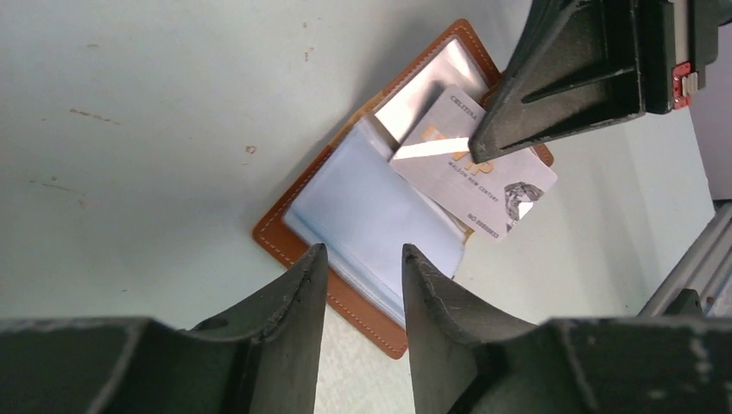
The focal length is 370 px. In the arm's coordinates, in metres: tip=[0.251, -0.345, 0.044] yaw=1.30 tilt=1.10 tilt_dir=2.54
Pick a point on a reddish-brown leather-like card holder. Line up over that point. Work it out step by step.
Reddish-brown leather-like card holder: at (293, 241)
Where the gripper would land: (324, 252)
Error right in the picture: about -0.017 m
Error up in the picture: about 0.005 m
Picture right, in the arm's axes = (cos(yaw), sin(yaw)) = (cos(1.30), sin(1.30)) = (0.267, 0.964)
Picture up, in the arm's axes = (-sin(yaw), cos(yaw)) = (-0.964, 0.267)
Move = error right * picture right + error up * picture up = -0.017 * (0.267, 0.964) + 0.005 * (-0.964, 0.267) = (-0.009, -0.015) m
New position = tip + move = (0.251, -0.345) + (-0.009, -0.015) = (0.242, -0.360) m
Distance to move = sqrt((-0.009)^2 + (-0.015)^2) = 0.017 m
Lined up to begin with (within 0.02 m)? 0.017 < 0.02, so yes
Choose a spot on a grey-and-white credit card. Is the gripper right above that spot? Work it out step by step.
Grey-and-white credit card: at (496, 185)
Where the gripper would land: (324, 252)
Error right in the picture: about 0.090 m
Error up in the picture: about 0.035 m
Picture right, in the arm's axes = (cos(yaw), sin(yaw)) = (cos(1.30), sin(1.30)) = (0.267, 0.964)
Picture up, in the arm's axes = (-sin(yaw), cos(yaw)) = (-0.964, 0.267)
Move = error right * picture right + error up * picture up = 0.090 * (0.267, 0.964) + 0.035 * (-0.964, 0.267) = (-0.010, 0.096) m
New position = tip + move = (0.251, -0.345) + (-0.010, 0.096) = (0.241, -0.249) m
Distance to move = sqrt((-0.010)^2 + 0.096^2) = 0.097 m
Lined up (within 0.02 m)? 0.097 >= 0.02, so no
